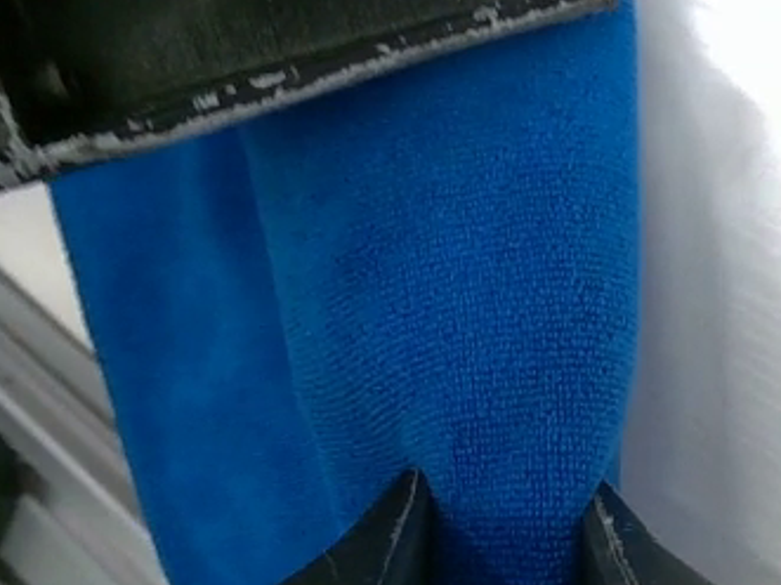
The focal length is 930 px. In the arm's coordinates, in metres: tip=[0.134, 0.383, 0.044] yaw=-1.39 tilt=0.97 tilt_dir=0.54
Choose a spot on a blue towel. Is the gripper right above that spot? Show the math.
Blue towel: pixel (345, 288)
Going straight down, the gripper lands at: (591, 477)
Gap right in the image ≈ -0.014 m
Gap up in the image ≈ 0.032 m
Image right, in the arm's axes = (cos(yaw), sin(yaw)) = (cos(-1.39), sin(-1.39)) = (0.180, -0.984)
Image up, in the arm's axes = (-sin(yaw), cos(yaw)) = (0.984, 0.180)
Move = gap right × image right + gap up × image up = -0.014 × (0.180, -0.984) + 0.032 × (0.984, 0.180) = (0.029, 0.020) m
Goal = tip + move = (0.134, 0.383) + (0.029, 0.020) = (0.163, 0.403) m
Length of the move = √(0.029² + 0.020²) = 0.035 m
Lined up (within 0.02 m)? 0.035 ≥ 0.02, so no
